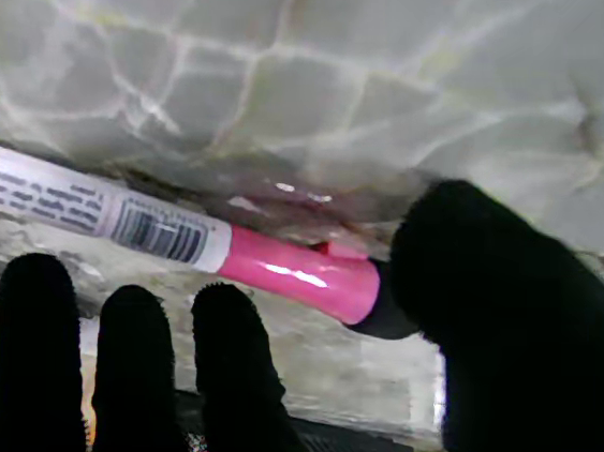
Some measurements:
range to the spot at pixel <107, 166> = 105mm
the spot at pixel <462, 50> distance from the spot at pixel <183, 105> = 39mm
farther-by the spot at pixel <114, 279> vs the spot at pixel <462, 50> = 81mm
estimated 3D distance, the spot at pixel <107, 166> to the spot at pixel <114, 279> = 64mm
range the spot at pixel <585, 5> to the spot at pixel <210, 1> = 42mm
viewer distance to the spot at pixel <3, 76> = 82mm
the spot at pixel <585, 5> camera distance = 74mm
